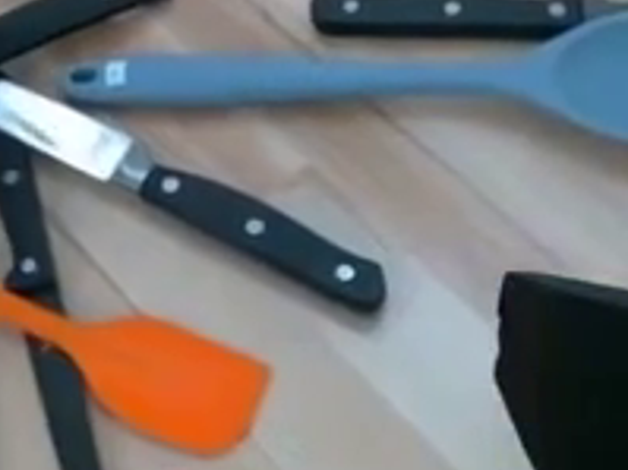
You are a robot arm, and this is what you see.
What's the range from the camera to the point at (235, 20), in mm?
431mm

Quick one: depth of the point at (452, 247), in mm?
387mm

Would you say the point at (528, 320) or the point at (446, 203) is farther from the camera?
the point at (446, 203)

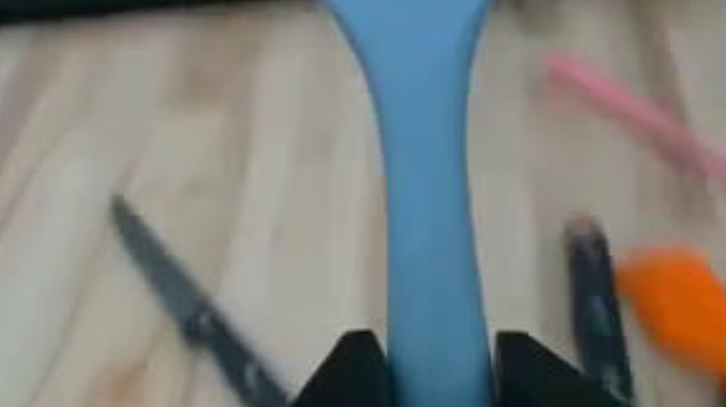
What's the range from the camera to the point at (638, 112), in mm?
441mm

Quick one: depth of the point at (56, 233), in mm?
456mm

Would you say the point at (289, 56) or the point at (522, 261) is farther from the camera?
the point at (289, 56)

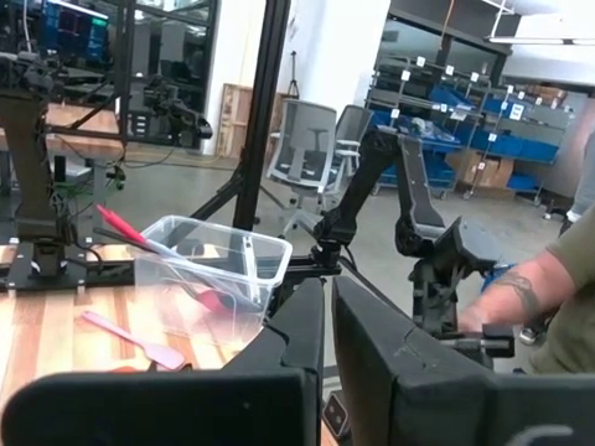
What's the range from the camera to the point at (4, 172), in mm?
2579mm

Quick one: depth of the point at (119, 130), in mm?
2016mm

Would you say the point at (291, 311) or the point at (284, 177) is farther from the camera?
the point at (284, 177)

